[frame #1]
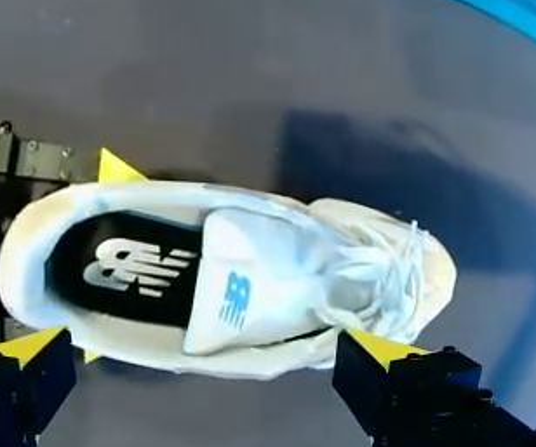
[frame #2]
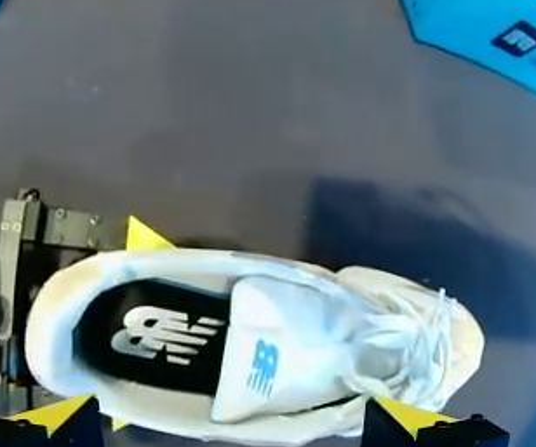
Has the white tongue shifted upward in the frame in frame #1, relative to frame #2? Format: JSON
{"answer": "yes"}
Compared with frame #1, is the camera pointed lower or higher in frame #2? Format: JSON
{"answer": "higher"}
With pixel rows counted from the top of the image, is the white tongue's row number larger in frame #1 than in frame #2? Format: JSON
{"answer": "no"}
